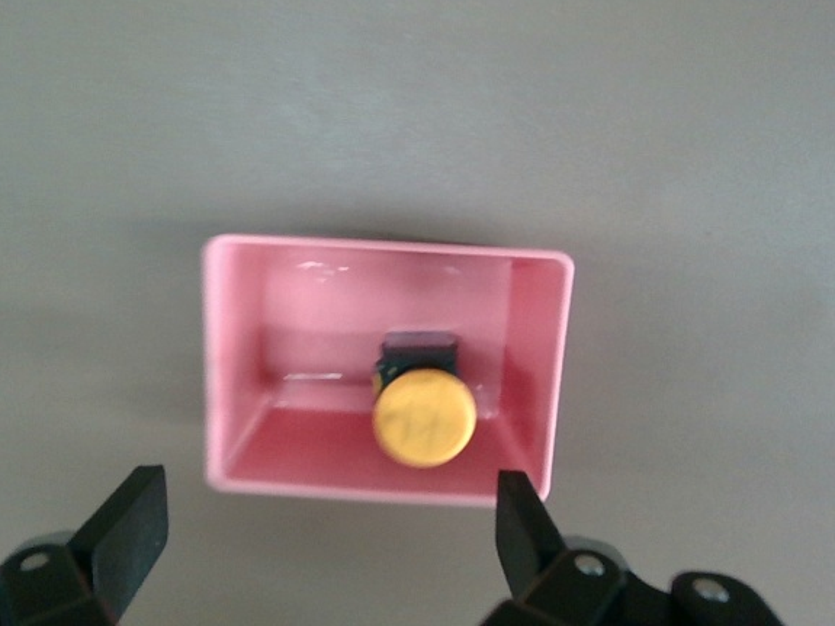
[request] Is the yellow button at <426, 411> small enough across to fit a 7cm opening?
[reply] yep
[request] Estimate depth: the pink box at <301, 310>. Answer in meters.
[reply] The pink box at <301, 310> sits about 0.298m away.
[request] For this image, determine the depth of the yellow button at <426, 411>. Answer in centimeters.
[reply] It's 22.1cm away.
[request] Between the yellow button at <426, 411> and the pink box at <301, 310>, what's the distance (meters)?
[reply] It's about 0.103m.
